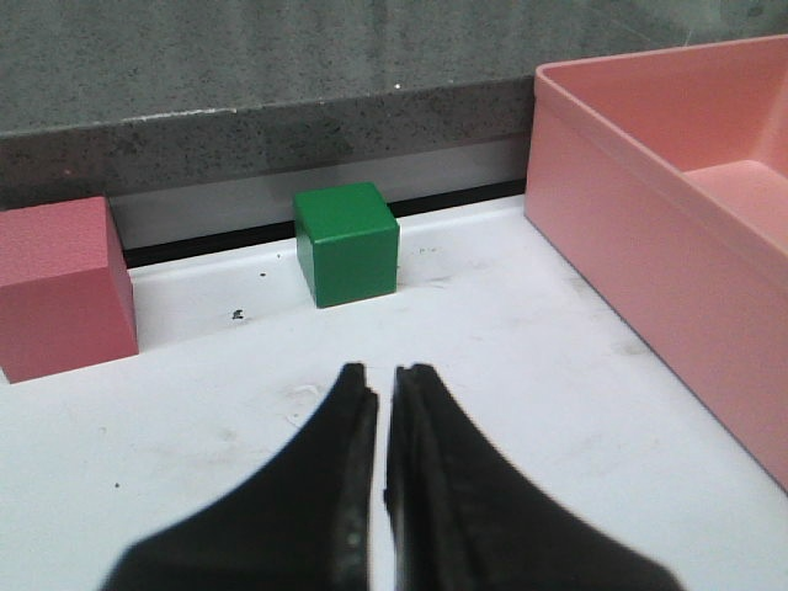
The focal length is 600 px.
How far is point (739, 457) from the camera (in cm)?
28.2
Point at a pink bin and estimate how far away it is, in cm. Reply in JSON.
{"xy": [658, 166], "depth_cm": 28.6}
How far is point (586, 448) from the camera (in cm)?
28.3
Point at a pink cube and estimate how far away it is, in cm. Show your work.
Pixel: (67, 301)
Opposite edges: (46, 206), (72, 369)
Size in pixels = sqrt((72 - 46)^2 + (369 - 206)^2) = 165 px
Physical size ≈ 8.3 cm
Depth = focal length * physical size / size in pixels = 600 * 8.3 / 165 = 30.2 cm
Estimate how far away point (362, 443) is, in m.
0.095
